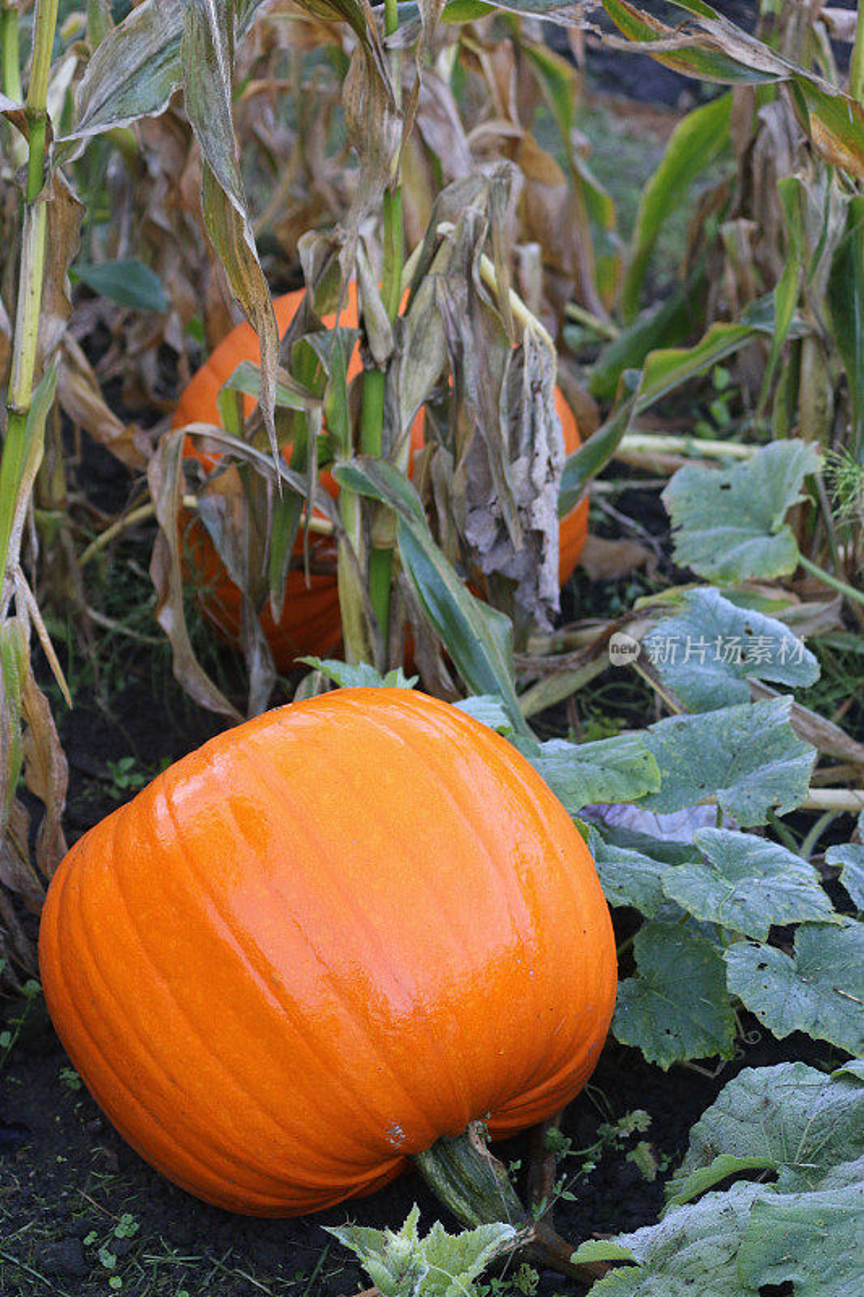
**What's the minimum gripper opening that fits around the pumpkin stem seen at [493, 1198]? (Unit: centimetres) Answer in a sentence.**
Side to side, the width of the pumpkin stem seen at [493, 1198] is about 4.1 cm.

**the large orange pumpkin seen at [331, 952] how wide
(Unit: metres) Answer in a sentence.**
The estimated width of the large orange pumpkin seen at [331, 952] is 0.359 m.

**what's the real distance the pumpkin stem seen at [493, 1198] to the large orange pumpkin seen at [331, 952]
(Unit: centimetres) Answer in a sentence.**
The distance from the pumpkin stem seen at [493, 1198] to the large orange pumpkin seen at [331, 952] is 19.9 cm.

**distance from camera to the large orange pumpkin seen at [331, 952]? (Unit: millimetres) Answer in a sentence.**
From the lens, the large orange pumpkin seen at [331, 952] is about 1327 mm away.

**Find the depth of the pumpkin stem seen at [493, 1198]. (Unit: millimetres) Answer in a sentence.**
The depth of the pumpkin stem seen at [493, 1198] is 1365 mm.

